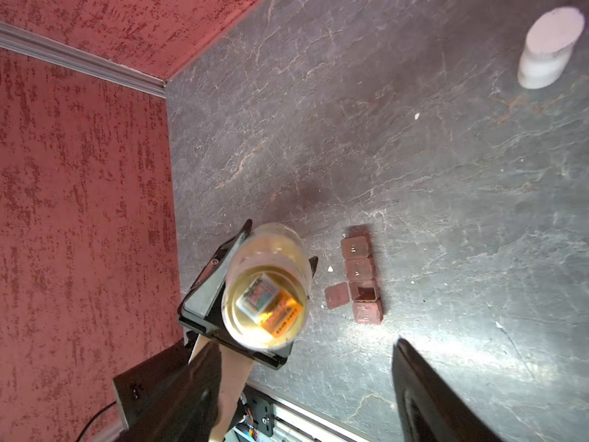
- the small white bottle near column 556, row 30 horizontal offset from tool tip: Right: 195 mm
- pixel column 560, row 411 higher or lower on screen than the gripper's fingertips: Lower
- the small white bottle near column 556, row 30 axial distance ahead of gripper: 163 mm
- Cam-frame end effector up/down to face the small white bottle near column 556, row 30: Up
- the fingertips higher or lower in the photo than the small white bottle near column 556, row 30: Lower
